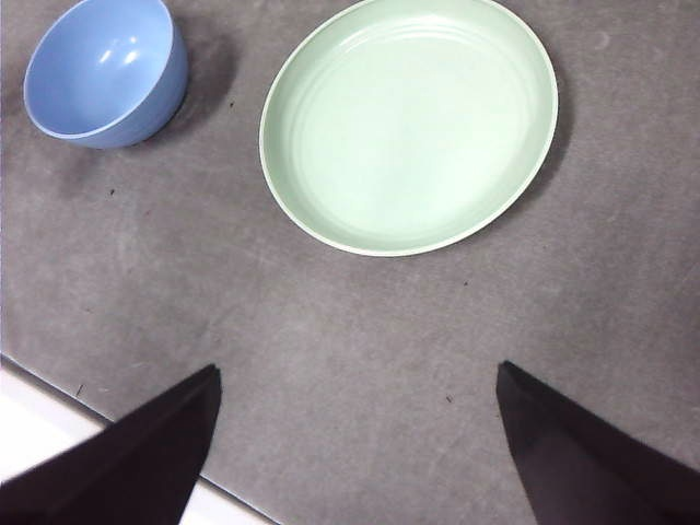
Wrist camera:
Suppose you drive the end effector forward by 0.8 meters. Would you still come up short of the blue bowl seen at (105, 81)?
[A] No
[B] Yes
[A]
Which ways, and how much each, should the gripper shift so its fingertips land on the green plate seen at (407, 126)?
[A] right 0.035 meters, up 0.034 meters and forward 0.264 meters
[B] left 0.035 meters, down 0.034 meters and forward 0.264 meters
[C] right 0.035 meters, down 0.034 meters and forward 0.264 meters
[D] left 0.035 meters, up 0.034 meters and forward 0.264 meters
[A]
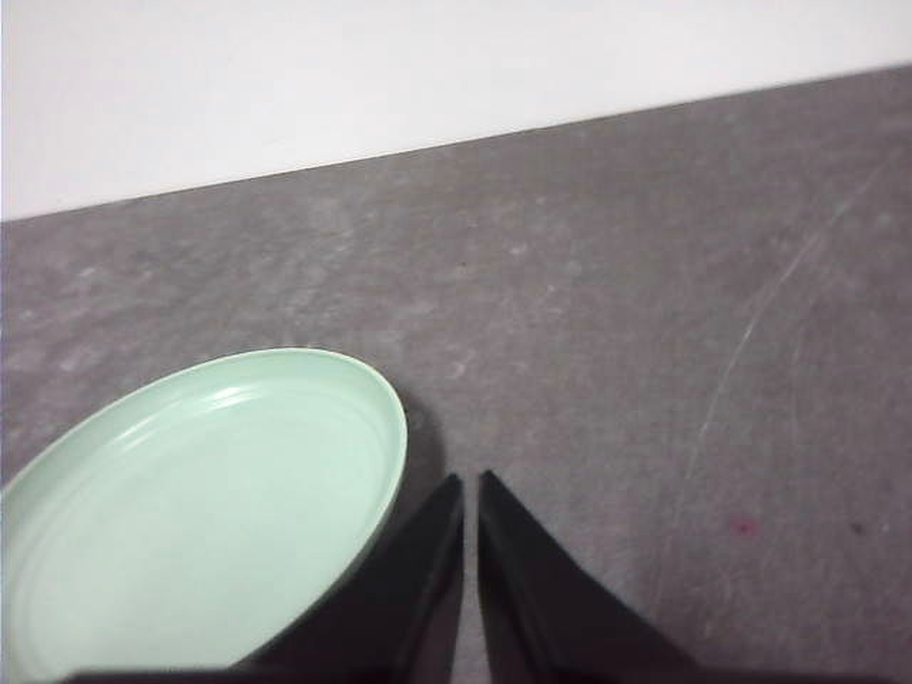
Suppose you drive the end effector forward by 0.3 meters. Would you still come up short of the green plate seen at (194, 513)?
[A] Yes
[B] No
[B]
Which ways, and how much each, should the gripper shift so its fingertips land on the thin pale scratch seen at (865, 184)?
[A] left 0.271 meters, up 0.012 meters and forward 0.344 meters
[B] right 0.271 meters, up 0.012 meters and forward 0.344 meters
[B]
